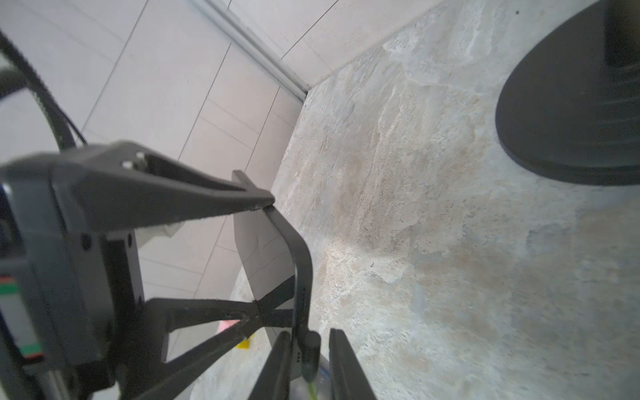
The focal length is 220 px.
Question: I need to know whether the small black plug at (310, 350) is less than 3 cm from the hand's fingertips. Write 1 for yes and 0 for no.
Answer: 1

